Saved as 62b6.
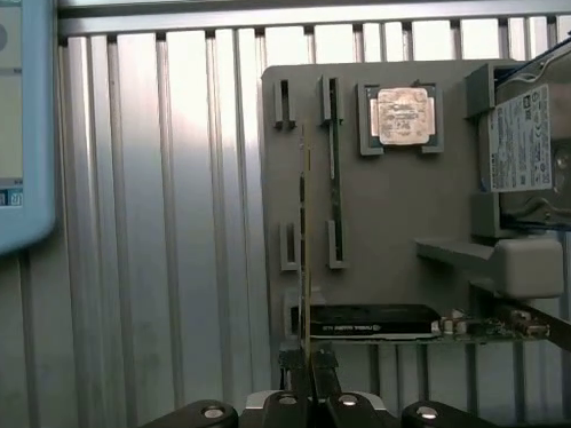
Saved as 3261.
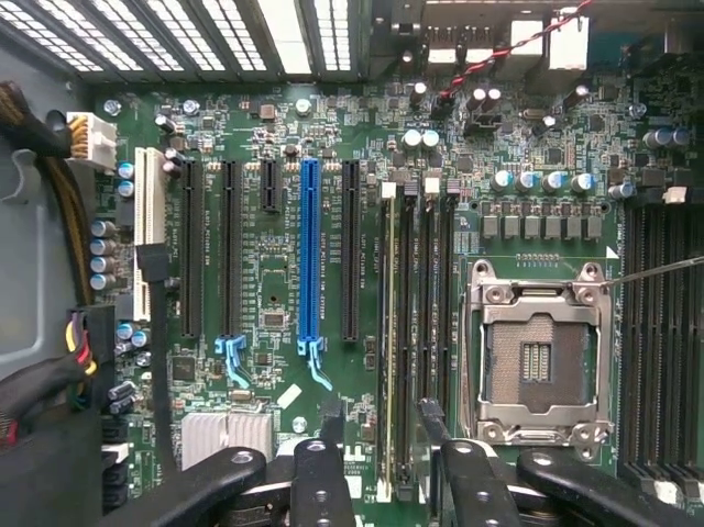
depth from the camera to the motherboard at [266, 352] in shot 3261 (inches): 8.9
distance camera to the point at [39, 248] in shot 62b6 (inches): 14.1
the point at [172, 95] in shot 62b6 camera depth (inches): 14.2
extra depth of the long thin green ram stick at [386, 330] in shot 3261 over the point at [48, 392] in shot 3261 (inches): 2.2
